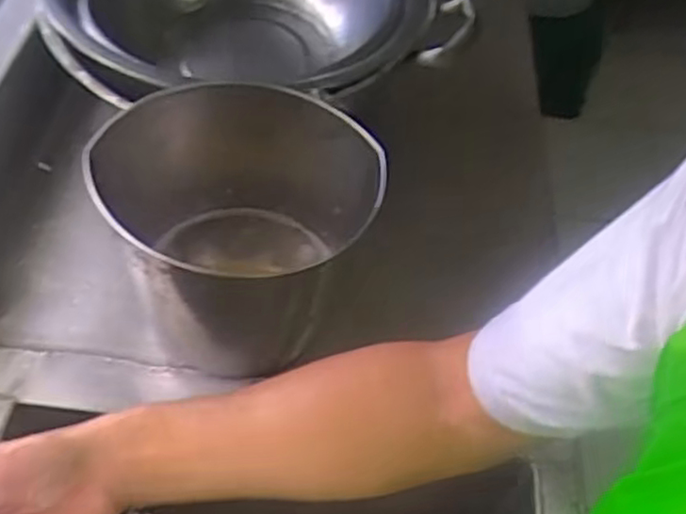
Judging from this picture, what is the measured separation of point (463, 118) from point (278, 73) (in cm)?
100.0

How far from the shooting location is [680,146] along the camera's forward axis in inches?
91.11

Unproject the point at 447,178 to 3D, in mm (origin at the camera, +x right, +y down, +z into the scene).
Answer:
(273, -207, 1959)

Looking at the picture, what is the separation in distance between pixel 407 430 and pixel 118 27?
634 millimetres

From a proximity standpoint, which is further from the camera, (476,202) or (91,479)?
(476,202)

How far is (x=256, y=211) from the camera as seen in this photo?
746 millimetres

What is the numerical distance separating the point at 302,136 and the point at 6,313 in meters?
0.33

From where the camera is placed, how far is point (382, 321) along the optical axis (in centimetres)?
212.8

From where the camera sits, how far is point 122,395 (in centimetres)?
67.1

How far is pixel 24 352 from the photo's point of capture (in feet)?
2.23

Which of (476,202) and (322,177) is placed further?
(476,202)

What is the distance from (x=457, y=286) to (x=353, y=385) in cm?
172.8

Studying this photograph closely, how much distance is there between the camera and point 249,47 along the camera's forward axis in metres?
0.94

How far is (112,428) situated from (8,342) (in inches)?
10.55

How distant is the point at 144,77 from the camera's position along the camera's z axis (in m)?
0.69

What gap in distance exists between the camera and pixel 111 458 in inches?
18.67

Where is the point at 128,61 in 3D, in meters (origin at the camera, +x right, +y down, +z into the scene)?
(-0.201, -0.183, 0.697)

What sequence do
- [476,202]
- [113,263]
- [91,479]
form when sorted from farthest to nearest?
[476,202]
[113,263]
[91,479]

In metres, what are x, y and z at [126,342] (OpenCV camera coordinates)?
(-0.203, 0.080, 0.697)

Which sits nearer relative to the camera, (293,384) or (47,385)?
(293,384)

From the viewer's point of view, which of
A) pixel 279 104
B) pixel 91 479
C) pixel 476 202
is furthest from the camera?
pixel 476 202

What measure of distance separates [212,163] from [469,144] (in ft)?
4.37

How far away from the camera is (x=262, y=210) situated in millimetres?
746
